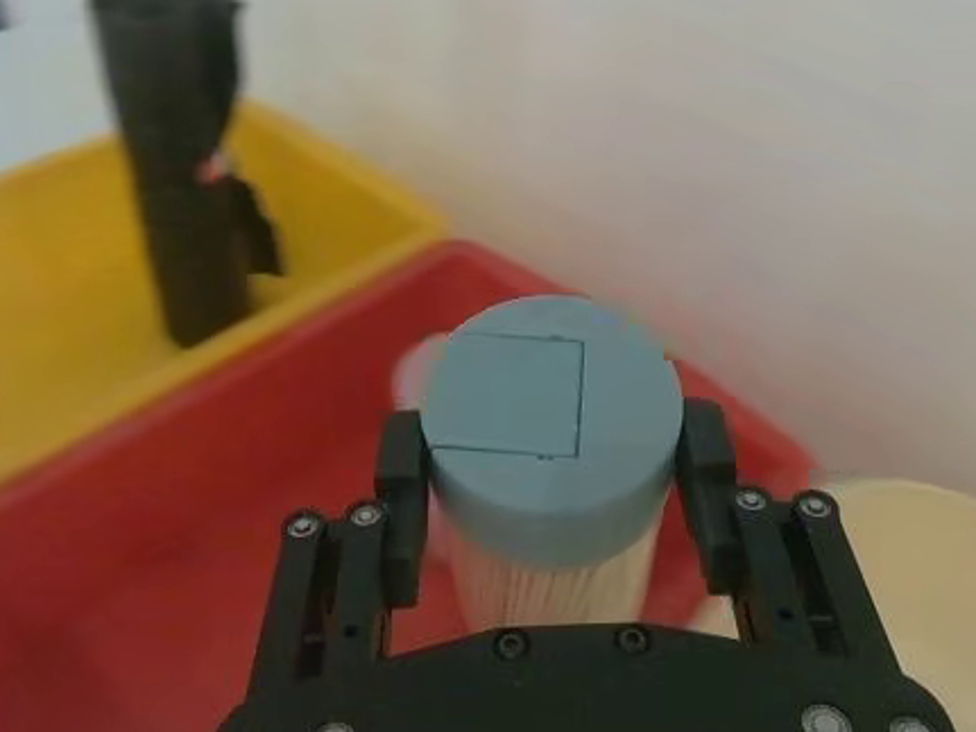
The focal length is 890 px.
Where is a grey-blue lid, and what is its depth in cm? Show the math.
Location: (551, 404)
Endpoints: (524, 560), (572, 297)
Apparent size = sqrt((572 - 524)^2 + (560 - 297)^2) = 267 px
Physical size ≈ 5.1 cm
Distance from the camera = focal length * physical size / apparent size = 890 * 5.1 / 267 = 17.0 cm
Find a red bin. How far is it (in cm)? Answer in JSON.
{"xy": [62, 631], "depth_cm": 29.8}
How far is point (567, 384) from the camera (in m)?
0.167
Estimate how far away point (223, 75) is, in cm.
34.3
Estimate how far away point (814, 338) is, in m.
0.344
